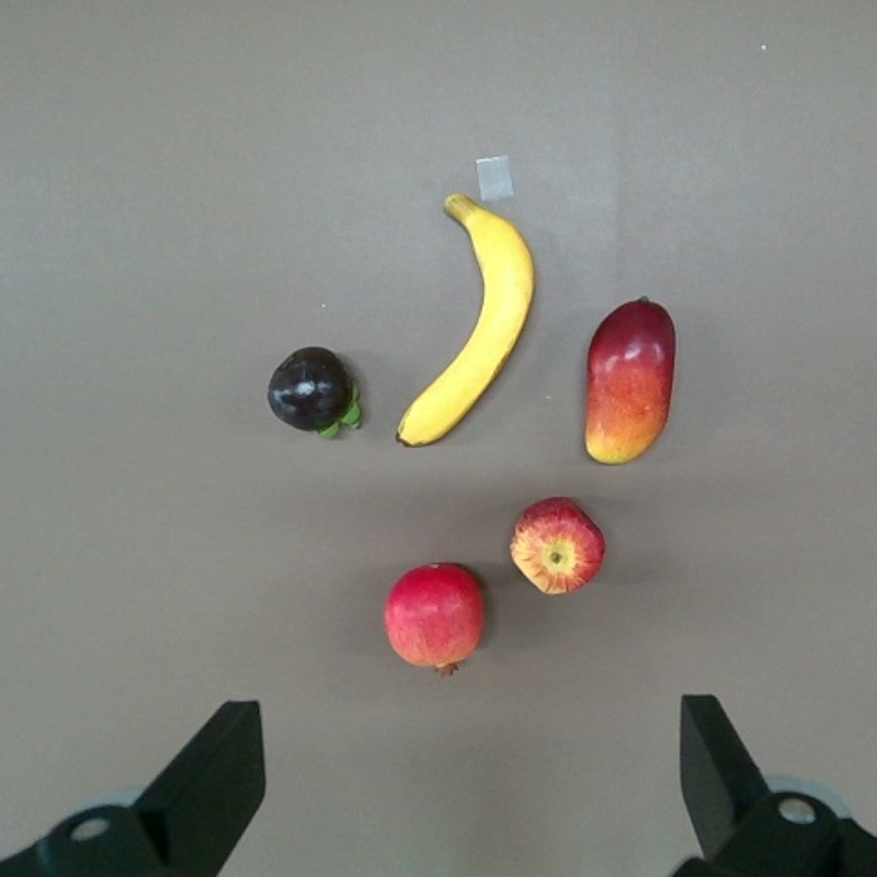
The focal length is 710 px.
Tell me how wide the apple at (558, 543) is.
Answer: From the image, the width of the apple at (558, 543) is estimated at 6.9 centimeters.
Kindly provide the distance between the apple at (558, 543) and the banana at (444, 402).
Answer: The actual distance between the apple at (558, 543) and the banana at (444, 402) is close to 13.2 centimeters.
